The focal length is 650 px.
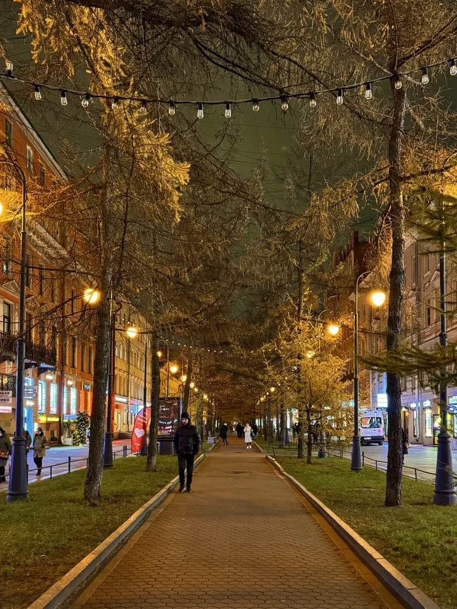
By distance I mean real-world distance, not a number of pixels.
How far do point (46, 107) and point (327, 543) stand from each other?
7.35 metres

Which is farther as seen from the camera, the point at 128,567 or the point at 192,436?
the point at 192,436

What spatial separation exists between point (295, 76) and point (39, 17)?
113 inches

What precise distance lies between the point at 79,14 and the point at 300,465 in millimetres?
22094

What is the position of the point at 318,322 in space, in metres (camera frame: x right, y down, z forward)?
(4.43, 0.86, 31.73)

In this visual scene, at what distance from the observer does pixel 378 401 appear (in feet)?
220

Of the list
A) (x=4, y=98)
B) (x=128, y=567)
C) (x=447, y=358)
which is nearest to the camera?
(x=447, y=358)

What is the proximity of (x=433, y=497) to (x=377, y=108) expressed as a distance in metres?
8.74

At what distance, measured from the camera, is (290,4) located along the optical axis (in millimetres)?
6879

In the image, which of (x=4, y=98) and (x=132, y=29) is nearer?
(x=132, y=29)

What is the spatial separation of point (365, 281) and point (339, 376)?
12010 mm

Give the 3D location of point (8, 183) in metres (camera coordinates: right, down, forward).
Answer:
(-4.73, -2.61, 13.91)

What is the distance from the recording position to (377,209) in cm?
1335

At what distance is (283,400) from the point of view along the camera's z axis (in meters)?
28.9

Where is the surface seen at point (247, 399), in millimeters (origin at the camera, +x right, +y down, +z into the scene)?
(1848, 9146, 62156)

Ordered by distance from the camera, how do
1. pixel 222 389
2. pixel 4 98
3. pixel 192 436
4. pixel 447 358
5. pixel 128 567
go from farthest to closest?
pixel 222 389 > pixel 192 436 > pixel 4 98 > pixel 128 567 > pixel 447 358

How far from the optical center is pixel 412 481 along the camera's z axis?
63.2 feet

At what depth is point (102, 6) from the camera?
6332 millimetres

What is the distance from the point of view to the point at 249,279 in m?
17.0

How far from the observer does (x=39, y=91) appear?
26.7ft

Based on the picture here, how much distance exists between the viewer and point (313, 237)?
13.1 meters

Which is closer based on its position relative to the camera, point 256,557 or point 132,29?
point 132,29

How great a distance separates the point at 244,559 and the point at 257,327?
30699 millimetres
